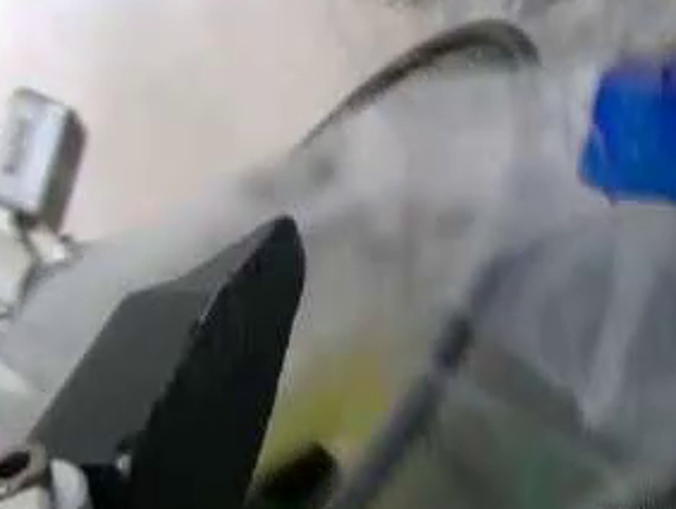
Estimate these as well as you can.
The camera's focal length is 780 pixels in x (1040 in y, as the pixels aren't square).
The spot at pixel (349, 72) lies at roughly 24 in from the camera.
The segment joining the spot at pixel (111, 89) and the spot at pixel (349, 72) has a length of 9 in.
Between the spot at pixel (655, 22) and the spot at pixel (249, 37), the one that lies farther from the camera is the spot at pixel (249, 37).
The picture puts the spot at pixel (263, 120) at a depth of 26 in.
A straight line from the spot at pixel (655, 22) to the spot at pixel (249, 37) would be 13 in long.
